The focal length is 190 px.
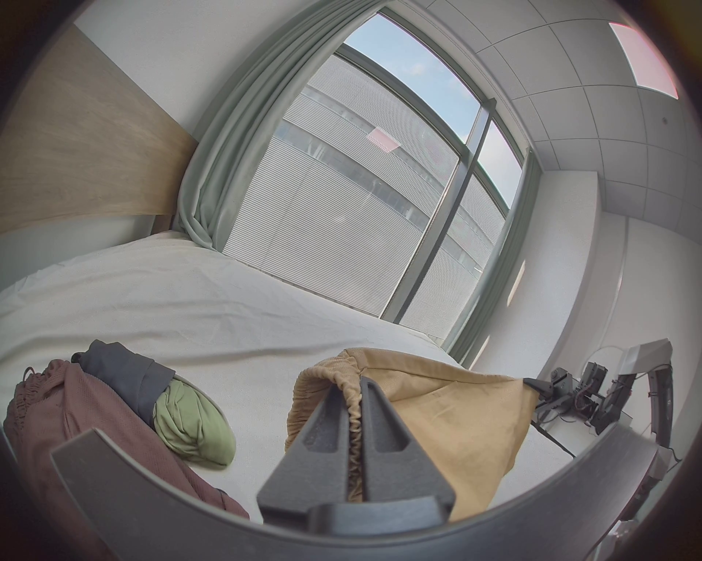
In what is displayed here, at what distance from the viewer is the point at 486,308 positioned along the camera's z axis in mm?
1681

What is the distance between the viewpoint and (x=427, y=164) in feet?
4.336

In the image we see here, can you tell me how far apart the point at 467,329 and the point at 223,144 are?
7.638ft

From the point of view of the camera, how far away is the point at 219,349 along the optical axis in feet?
1.120

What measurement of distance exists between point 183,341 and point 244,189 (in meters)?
0.861

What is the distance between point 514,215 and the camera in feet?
5.006

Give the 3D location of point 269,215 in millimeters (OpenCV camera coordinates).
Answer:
(-487, -395, 1055)

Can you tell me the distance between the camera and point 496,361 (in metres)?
1.559

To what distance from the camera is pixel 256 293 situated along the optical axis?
713 mm

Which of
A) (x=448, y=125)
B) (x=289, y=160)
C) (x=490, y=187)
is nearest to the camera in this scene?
(x=289, y=160)

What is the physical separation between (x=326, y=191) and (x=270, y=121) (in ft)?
1.729

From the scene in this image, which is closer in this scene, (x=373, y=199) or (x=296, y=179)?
(x=296, y=179)

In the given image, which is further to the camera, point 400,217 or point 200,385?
point 400,217

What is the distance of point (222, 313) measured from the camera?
0.463 m

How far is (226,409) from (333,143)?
136.7 cm

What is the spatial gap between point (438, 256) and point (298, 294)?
3.743 ft

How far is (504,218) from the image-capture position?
1713mm

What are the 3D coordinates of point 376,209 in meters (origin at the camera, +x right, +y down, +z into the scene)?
(0.184, -0.505, 1.288)

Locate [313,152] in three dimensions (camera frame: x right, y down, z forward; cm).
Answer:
(-23.3, -79.8, 103.0)

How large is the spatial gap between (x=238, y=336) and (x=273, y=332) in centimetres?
12.1

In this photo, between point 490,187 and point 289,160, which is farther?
point 490,187

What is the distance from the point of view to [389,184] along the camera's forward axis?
1.267 m

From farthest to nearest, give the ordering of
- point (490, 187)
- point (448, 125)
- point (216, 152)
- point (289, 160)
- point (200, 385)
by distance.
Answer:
1. point (490, 187)
2. point (448, 125)
3. point (289, 160)
4. point (216, 152)
5. point (200, 385)
